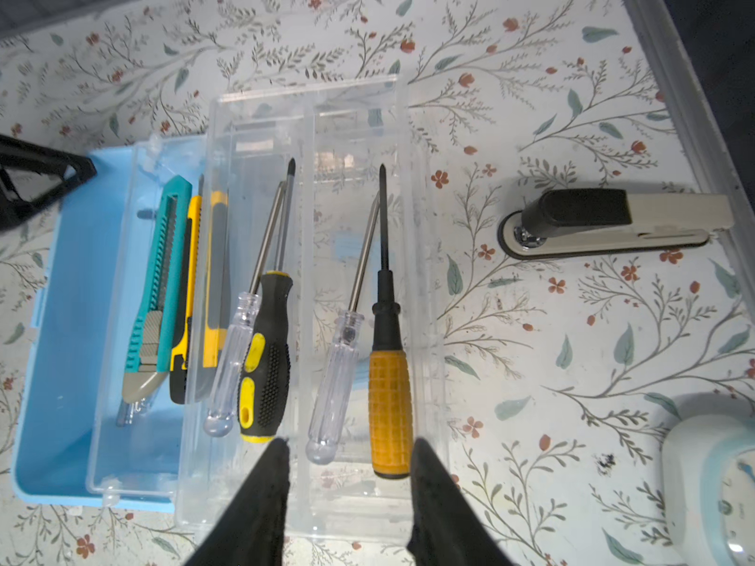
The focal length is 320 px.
### 20 cm forward along the gripper axis — would that still leave it short of the stapler located at column 613, row 226?
nope

### Check whether the stapler located at column 613, row 226 lies right of the TCP.
yep

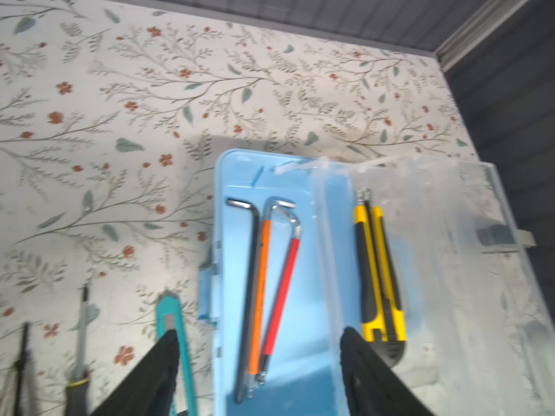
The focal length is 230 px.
### Check whether the yellow knife located at column 378, row 274 lies right of the TCP.
yep

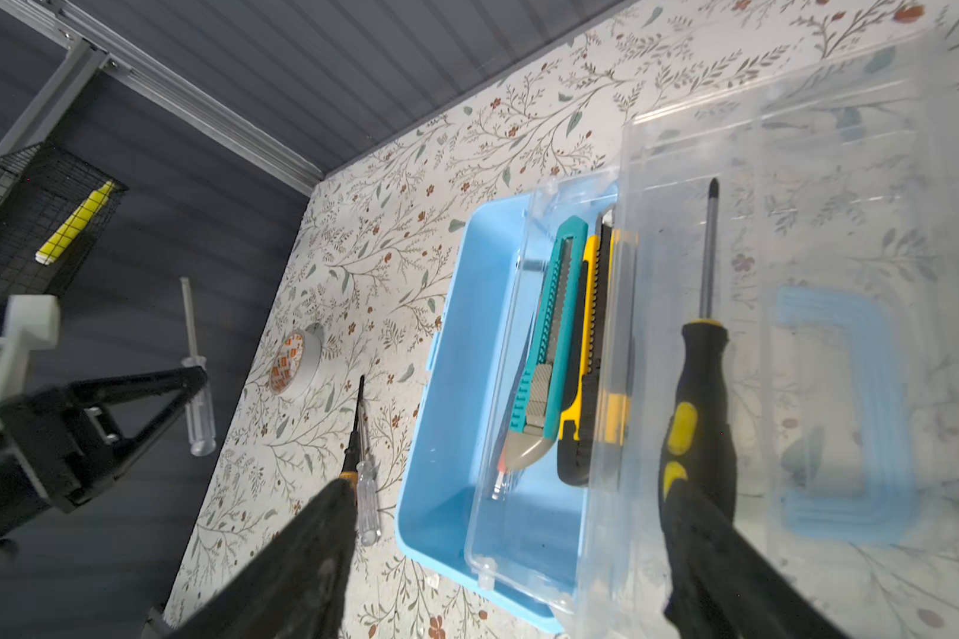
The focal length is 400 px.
### Check whether the yellow-black utility knife located at column 592, row 297 lies right of the TCP.
yep

